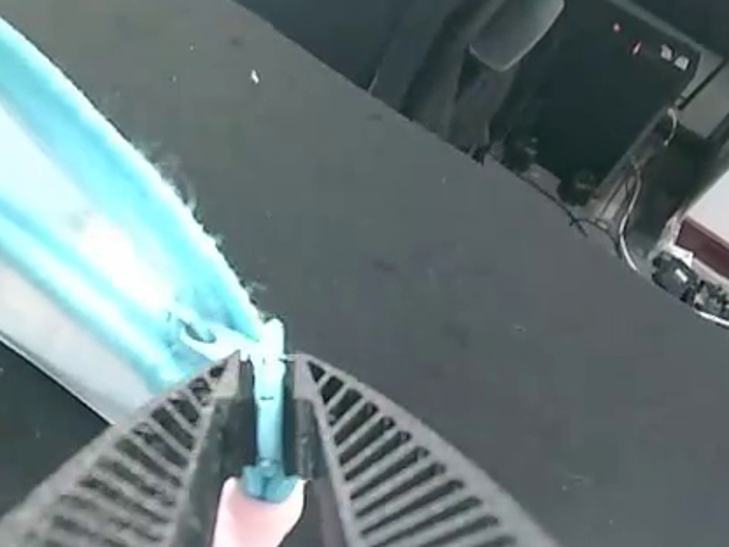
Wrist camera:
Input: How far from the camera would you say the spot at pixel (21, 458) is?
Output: Approximately 11.4 inches.
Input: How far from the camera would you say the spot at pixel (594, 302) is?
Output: Approximately 17.1 inches.
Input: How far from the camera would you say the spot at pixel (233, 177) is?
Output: Approximately 16.0 inches.
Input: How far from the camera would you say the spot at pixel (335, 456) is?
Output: Approximately 4.2 inches.
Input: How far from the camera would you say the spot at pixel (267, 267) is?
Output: Approximately 14.9 inches.
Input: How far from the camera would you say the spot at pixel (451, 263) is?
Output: Approximately 16.5 inches.
